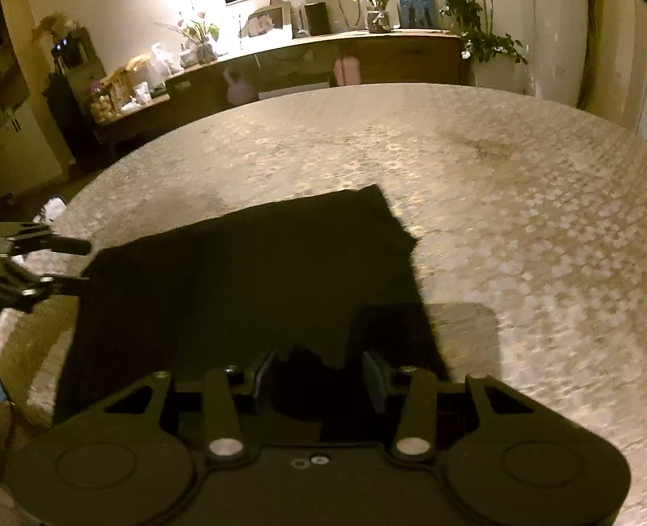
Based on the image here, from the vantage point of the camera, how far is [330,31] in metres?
1.444

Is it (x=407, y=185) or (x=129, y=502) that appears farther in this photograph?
(x=407, y=185)

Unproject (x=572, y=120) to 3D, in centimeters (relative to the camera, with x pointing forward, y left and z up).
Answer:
(42.4, -47.7, 28.2)

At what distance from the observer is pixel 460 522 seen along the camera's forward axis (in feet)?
0.116

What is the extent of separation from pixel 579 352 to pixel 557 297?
0.049 metres

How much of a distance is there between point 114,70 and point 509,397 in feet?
8.884

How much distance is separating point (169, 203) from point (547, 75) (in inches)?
66.35

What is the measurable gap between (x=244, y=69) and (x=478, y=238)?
174.0 centimetres

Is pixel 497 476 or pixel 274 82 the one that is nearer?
pixel 497 476

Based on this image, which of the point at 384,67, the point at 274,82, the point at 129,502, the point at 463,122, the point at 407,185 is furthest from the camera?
the point at 274,82

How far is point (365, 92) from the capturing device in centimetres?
57.1

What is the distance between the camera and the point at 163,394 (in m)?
0.072

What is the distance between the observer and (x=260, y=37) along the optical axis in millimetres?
1499

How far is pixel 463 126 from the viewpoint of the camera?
1.365 ft

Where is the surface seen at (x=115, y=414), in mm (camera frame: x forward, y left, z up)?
(58, 50, -36)

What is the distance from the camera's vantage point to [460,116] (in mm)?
446

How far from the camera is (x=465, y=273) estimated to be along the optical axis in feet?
0.735

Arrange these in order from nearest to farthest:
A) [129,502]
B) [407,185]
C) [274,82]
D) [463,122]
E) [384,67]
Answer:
[129,502], [407,185], [463,122], [384,67], [274,82]

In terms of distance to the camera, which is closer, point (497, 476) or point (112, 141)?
point (497, 476)

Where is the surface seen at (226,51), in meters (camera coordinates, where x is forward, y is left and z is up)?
(1.534, 0.573, 1.271)

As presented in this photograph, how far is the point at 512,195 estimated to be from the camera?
28.7cm

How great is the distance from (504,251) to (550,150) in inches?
10.40

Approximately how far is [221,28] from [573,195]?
78.44 inches
